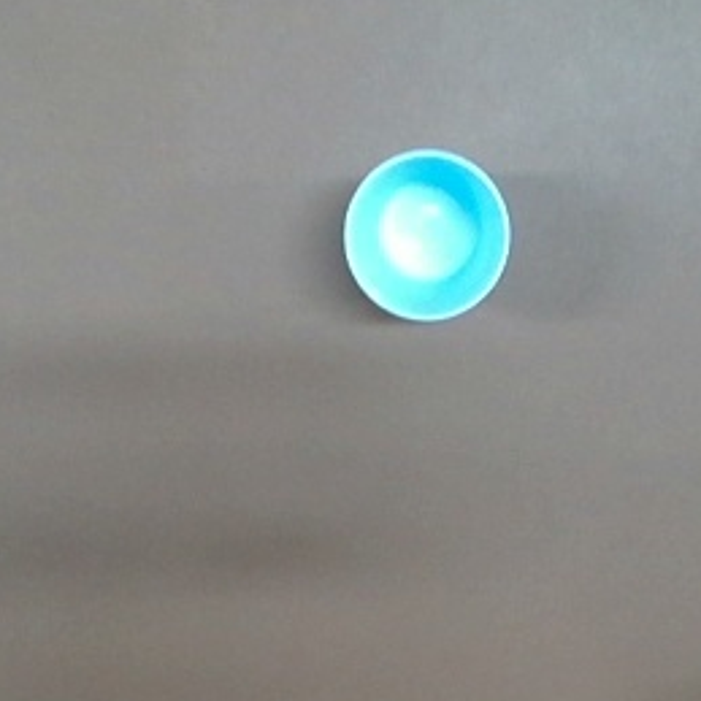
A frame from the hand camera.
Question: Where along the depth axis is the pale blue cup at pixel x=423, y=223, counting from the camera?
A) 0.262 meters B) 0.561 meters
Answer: B

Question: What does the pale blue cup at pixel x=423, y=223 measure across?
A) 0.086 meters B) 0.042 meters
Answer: A

